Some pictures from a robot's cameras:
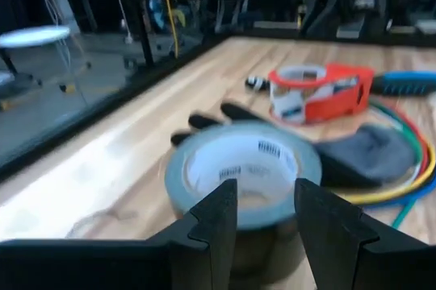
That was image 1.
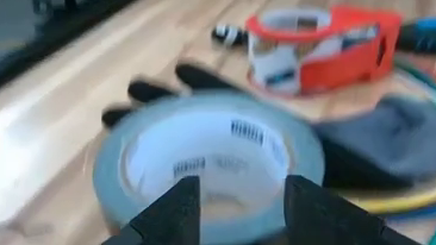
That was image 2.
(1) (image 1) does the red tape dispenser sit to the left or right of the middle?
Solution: Right
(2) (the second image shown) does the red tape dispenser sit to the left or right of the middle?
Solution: Right
